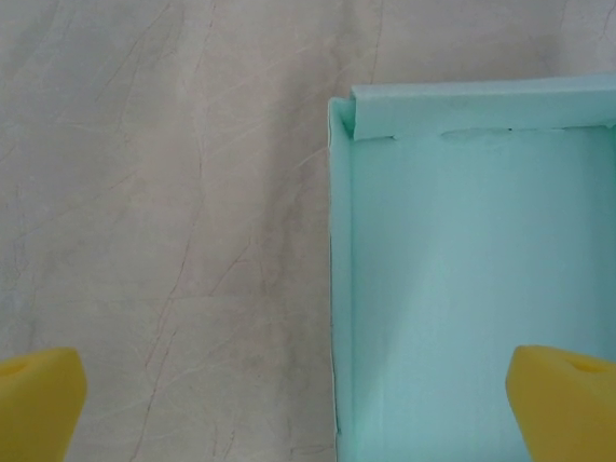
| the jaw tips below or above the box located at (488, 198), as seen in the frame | below |
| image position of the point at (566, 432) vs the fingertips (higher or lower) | lower |
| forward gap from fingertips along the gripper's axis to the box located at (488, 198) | 0.08 meters |
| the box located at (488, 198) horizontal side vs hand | right |
